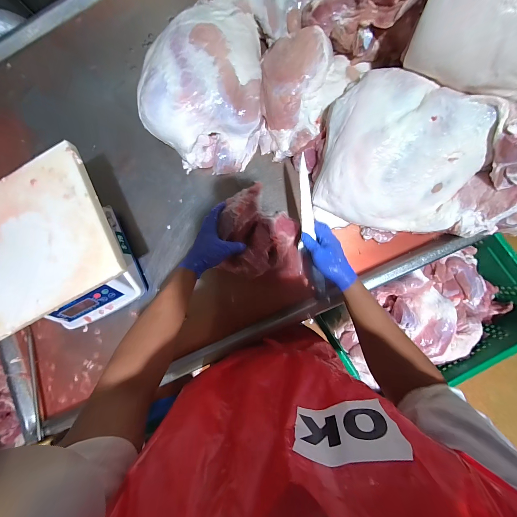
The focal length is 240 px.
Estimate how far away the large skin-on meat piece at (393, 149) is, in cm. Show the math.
Edges: (322, 150), (488, 149)
Actual size ≈ 33.5 cm
Size in pixels = √((488 - 322)² + (150 - 149)²) = 166 px
Depth = focal length × actual size / size in pixels = 240 × 33.5 / 166 = 48.4 cm
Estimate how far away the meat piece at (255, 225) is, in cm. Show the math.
Edges: (258, 182), (258, 276)
Actual size ≈ 21.4 cm
Size in pixels = 276 - 182 = 94 px
Depth = focal length × actual size / size in pixels = 240 × 21.4 / 94 = 54.6 cm
